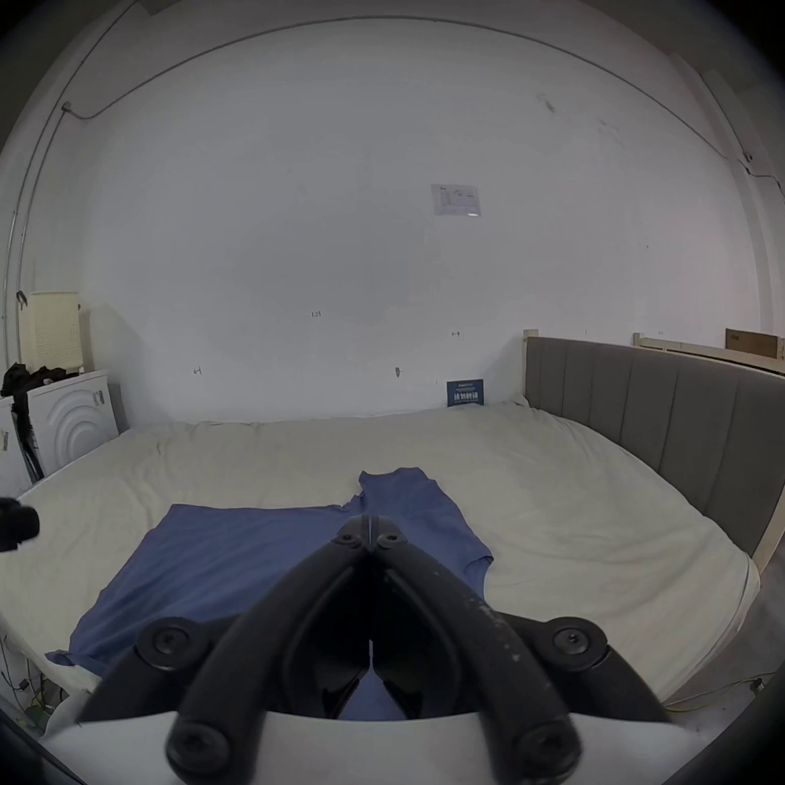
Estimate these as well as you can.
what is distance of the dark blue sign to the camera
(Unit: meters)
Approx. 1.296 m.

